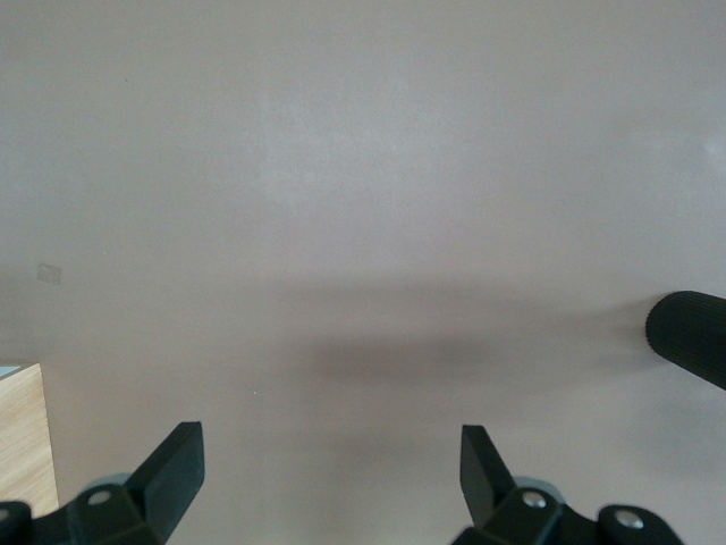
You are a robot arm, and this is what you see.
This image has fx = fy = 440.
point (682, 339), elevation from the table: 62 mm.
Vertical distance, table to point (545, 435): 0 mm.
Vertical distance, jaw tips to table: 400 mm.
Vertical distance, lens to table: 553 mm.
